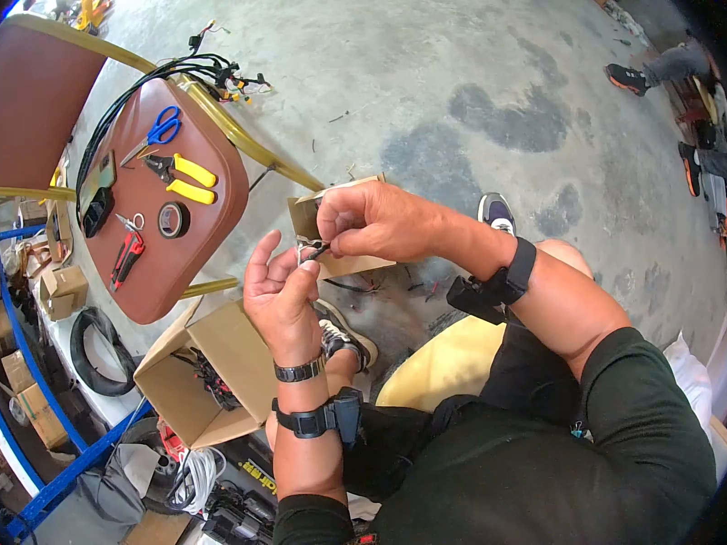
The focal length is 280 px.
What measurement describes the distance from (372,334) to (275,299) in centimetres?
58.2

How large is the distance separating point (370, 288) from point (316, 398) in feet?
1.671

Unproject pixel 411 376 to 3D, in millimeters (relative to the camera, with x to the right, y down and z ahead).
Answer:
(99, 208, 529)

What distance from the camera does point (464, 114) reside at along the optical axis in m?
0.662

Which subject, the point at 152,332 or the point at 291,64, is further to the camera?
the point at 152,332

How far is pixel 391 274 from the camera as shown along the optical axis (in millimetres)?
777

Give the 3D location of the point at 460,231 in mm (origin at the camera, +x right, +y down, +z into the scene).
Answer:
(86, -36, 236)

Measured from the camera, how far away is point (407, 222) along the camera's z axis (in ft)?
0.780

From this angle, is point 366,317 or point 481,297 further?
point 366,317

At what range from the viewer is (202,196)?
0.315 m

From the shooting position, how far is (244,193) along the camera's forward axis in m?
0.366

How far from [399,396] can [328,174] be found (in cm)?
59.7

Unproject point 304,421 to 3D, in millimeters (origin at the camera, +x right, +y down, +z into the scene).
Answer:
(-66, 172, 284)

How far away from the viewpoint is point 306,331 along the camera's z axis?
0.278 m

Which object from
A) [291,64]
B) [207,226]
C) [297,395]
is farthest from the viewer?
[291,64]

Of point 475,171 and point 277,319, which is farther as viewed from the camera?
point 475,171

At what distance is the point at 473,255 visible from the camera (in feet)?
0.781

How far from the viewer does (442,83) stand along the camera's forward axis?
2.132 feet

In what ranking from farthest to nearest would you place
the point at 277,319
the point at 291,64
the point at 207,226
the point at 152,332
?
the point at 152,332
the point at 291,64
the point at 207,226
the point at 277,319

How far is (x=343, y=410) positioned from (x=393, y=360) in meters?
0.544

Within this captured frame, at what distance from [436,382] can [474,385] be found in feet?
0.250

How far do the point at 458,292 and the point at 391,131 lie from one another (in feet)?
1.911

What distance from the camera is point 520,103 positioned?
627mm
